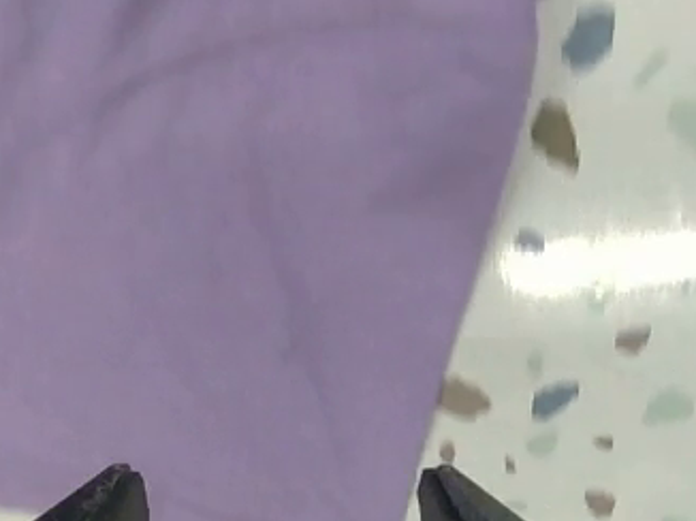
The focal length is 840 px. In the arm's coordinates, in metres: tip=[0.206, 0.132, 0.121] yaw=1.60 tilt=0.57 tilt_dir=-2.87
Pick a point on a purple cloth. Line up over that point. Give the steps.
Purple cloth: pixel (135, 141)
Spot straight below the gripper: (342, 322)
Gap right in the image ≈ -0.061 m
Gap up in the image ≈ 0.054 m
Image right, in the arm's axes = (cos(yaw), sin(yaw)) = (cos(1.60), sin(1.60)) = (-0.029, 1.000)
Image up, in the arm's axes = (-sin(yaw), cos(yaw)) = (-1.000, -0.029)
Move = gap right × image right + gap up × image up = -0.061 × (-0.029, 1.000) + 0.054 × (-1.000, -0.029) = (-0.052, -0.063) m
Goal = tip + move = (0.206, 0.132) + (-0.052, -0.063) = (0.154, 0.069) m
Distance to move = √((-0.052)² + (-0.063)²) = 0.082 m
Lined up before moving (within 0.02 m)? 0.082 ≥ 0.02, so no
